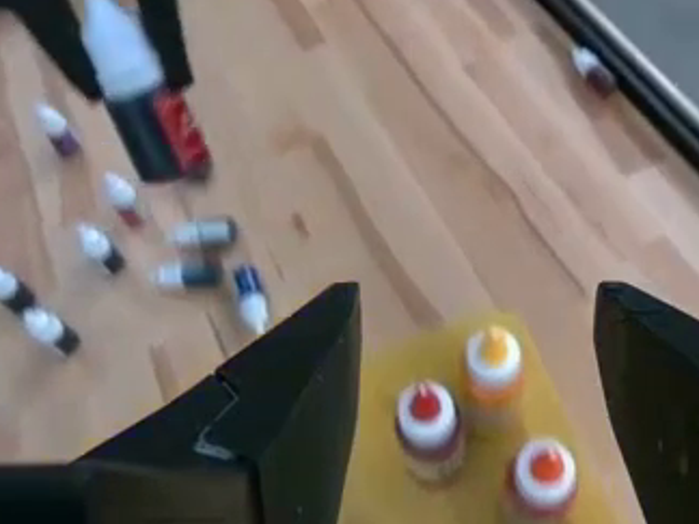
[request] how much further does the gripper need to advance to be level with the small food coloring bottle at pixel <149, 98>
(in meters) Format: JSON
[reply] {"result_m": 0.069}
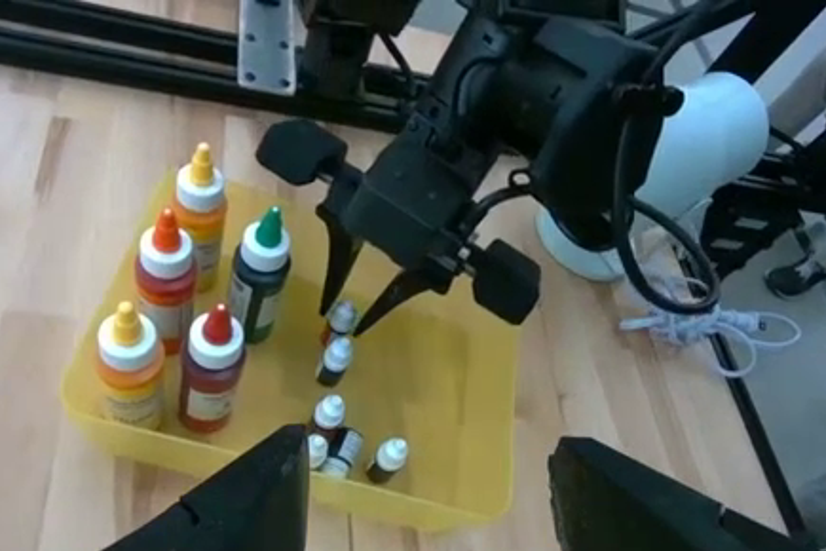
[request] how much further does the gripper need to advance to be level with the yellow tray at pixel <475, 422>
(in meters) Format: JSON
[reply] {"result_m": 0.301}
